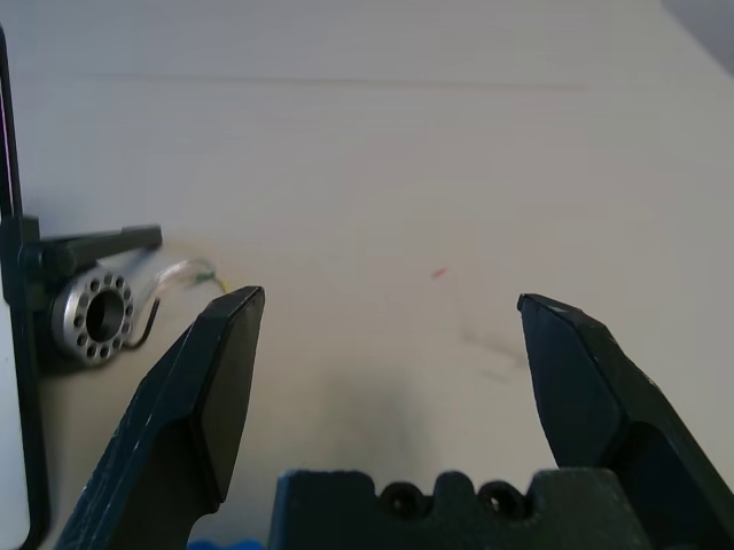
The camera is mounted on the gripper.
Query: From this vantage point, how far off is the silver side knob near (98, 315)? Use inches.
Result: 7.2
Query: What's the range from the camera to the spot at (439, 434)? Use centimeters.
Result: 17.5
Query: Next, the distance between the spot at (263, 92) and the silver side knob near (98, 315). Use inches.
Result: 8.3
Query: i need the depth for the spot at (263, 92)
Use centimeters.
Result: 32.8
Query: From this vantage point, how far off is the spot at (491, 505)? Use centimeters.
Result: 6.5
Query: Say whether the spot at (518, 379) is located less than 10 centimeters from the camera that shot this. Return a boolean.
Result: False
